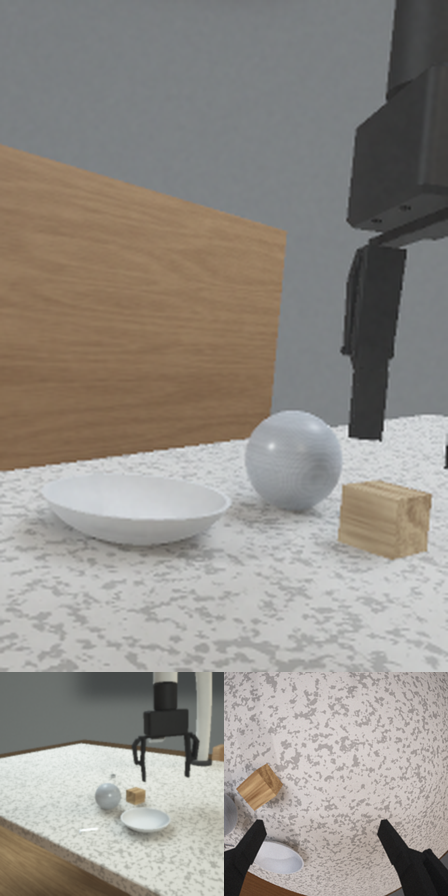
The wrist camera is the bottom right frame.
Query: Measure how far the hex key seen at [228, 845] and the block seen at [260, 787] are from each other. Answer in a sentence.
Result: They're about 20.5 cm apart.
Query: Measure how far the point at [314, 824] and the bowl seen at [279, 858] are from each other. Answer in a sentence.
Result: They're about 11.6 cm apart.
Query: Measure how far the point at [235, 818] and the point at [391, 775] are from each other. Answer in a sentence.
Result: They're about 23.0 cm apart.
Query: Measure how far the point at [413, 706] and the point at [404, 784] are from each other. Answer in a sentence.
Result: They're about 12.3 cm apart.
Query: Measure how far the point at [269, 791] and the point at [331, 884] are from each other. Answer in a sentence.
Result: They're about 32.4 cm apart.
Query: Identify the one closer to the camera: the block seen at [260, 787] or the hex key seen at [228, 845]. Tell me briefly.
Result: Closer: the block
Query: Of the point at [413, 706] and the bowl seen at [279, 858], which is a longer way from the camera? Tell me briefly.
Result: the bowl seen at [279, 858]
